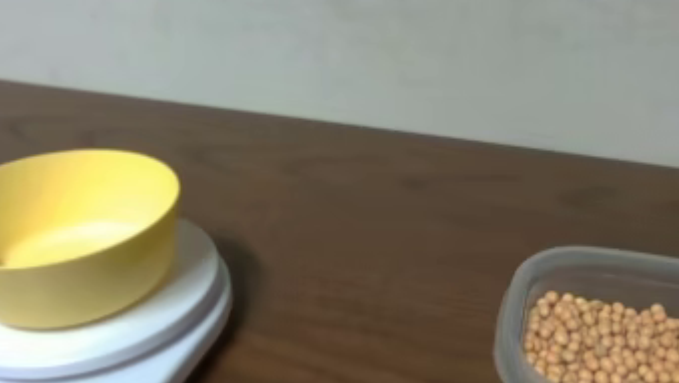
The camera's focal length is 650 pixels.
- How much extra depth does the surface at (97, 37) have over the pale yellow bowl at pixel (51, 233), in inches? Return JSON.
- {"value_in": 12.7}
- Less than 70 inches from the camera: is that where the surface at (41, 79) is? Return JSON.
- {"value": true}
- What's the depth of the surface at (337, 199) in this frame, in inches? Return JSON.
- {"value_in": 20.2}
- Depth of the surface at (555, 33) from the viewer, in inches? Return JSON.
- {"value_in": 21.5}
